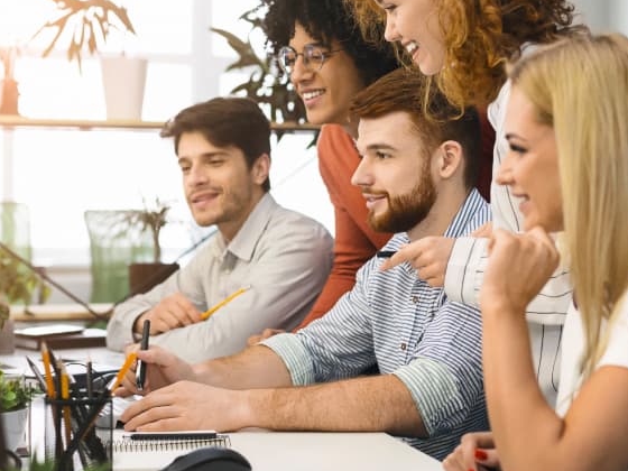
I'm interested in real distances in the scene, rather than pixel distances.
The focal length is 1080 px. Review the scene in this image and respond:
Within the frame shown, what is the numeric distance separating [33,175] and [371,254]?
17.9 feet

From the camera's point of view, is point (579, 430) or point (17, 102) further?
point (17, 102)

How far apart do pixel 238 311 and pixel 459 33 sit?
37.5 inches

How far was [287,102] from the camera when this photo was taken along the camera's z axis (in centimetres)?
325

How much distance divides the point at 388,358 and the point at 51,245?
19.2 feet

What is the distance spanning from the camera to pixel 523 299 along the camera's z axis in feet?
3.82

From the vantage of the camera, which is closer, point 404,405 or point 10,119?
point 404,405

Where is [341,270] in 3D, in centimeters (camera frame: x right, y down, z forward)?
(6, 8, 247)

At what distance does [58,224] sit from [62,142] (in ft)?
7.39

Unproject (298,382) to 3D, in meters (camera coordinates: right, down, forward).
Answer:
(-0.03, 0.27, 2.00)

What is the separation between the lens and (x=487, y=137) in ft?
6.67

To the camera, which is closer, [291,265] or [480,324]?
[480,324]

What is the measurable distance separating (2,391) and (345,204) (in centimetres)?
121

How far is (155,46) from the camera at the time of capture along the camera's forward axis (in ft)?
26.4

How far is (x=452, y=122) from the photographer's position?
195cm

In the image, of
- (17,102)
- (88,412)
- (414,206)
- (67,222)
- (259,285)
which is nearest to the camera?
(88,412)

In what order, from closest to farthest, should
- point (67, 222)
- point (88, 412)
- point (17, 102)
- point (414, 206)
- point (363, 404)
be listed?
1. point (88, 412)
2. point (363, 404)
3. point (414, 206)
4. point (17, 102)
5. point (67, 222)

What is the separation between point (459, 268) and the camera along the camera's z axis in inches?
62.5

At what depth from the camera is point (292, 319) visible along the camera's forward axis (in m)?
2.62

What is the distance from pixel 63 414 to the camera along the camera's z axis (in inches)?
53.7

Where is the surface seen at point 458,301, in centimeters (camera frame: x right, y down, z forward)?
(22, 10, 160)

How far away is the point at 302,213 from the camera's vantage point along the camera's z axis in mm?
2798

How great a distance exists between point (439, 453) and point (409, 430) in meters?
0.21
